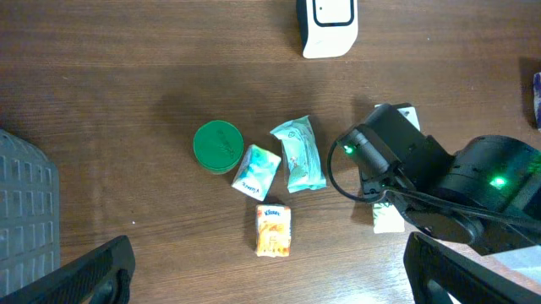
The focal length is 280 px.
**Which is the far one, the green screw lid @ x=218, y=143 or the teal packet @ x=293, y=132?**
teal packet

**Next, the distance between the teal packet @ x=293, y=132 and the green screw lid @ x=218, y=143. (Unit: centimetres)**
12.4

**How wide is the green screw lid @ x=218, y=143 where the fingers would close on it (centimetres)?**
6.6

